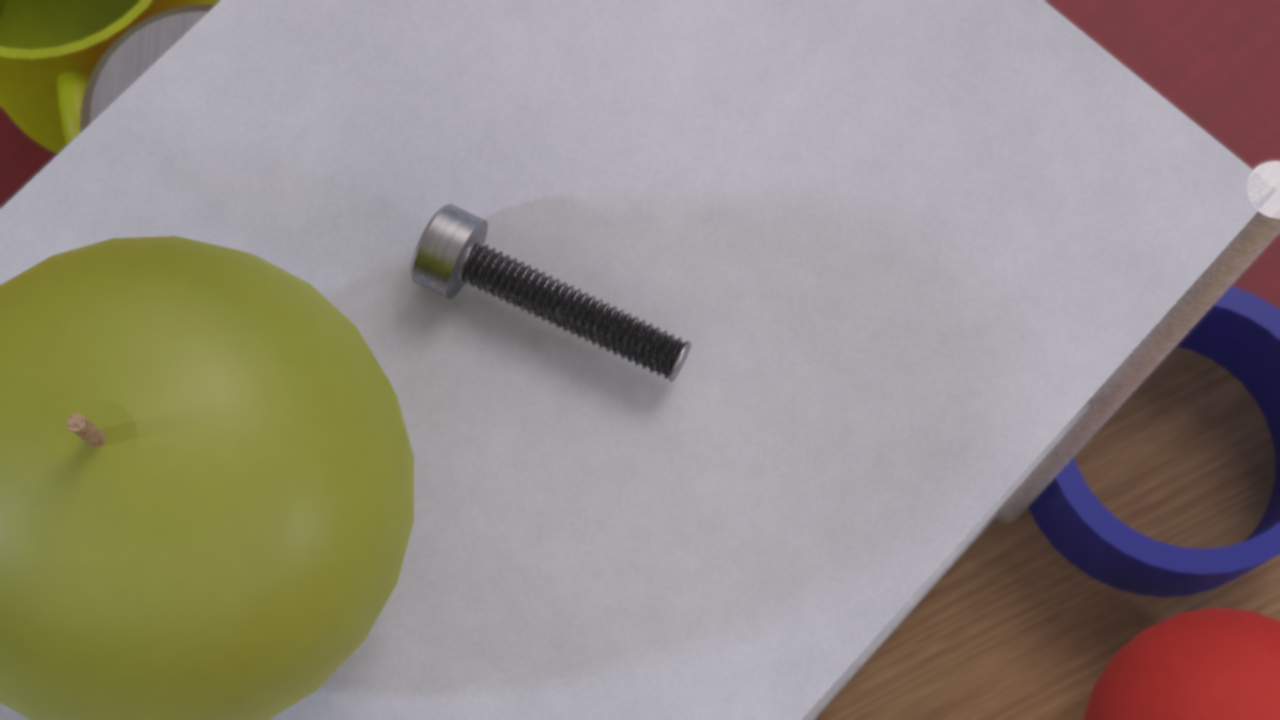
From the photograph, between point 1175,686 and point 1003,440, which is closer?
point 1003,440

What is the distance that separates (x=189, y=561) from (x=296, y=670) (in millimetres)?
27

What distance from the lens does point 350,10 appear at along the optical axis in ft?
1.233

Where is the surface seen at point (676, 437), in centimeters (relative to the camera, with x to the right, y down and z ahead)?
(0.6, 1.3, 35.5)

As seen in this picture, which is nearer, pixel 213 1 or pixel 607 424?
pixel 607 424

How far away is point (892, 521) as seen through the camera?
13.79 inches

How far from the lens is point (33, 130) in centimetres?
67.5

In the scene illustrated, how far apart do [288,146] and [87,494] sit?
0.350 ft

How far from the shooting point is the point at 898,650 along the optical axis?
0.645 meters

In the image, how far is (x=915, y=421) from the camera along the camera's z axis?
355mm

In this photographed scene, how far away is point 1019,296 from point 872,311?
2.6 cm

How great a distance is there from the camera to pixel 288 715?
34.3cm

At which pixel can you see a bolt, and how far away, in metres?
(473, 262), 0.352 metres

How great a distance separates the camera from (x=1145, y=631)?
60.1cm

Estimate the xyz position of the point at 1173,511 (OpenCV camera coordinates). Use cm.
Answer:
(17.1, 4.9, 65.5)

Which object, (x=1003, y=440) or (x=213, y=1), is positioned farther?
(x=213, y=1)

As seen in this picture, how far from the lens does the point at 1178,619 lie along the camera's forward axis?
0.597 meters

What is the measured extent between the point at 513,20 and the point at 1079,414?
201 millimetres
